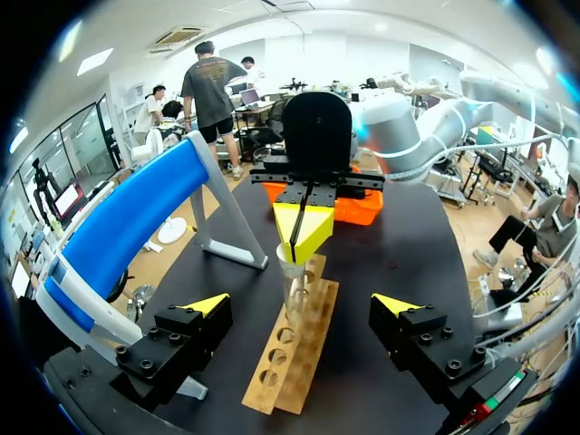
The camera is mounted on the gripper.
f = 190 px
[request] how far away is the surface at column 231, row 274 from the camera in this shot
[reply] about 15in
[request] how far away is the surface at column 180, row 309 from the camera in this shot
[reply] about 3in
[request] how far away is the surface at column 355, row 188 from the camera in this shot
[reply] about 7in
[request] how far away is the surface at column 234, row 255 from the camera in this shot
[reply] about 15in
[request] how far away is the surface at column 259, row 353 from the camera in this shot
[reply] about 10in
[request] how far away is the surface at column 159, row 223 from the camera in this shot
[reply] about 7in
